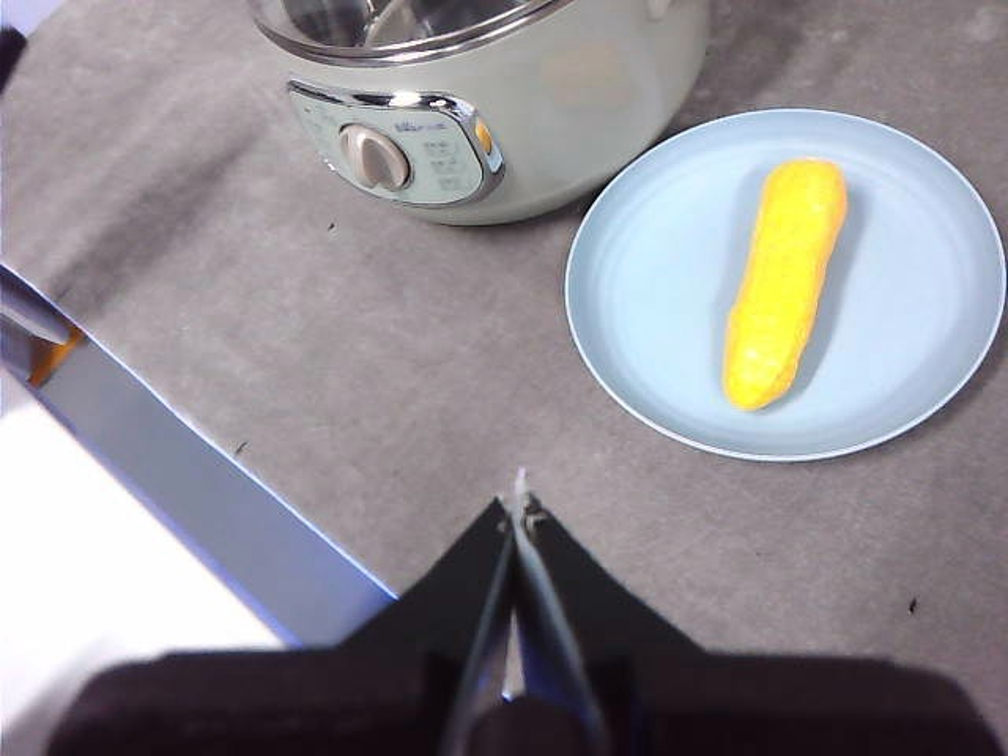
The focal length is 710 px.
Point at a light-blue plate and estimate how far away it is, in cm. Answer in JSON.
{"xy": [911, 303], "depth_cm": 33.8}
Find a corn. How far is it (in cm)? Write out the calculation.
Location: (804, 205)
Endpoints: (749, 408), (815, 159)
Span in pixels = sqrt((815 - 749)**2 + (408 - 159)**2) = 258 px
Physical span ~ 12.8 cm
Distance = focal length * physical span / span in pixels = 710 * 12.8 / 258 = 35.2 cm
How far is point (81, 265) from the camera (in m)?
0.521
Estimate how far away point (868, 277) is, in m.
0.349
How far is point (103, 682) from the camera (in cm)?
5.5
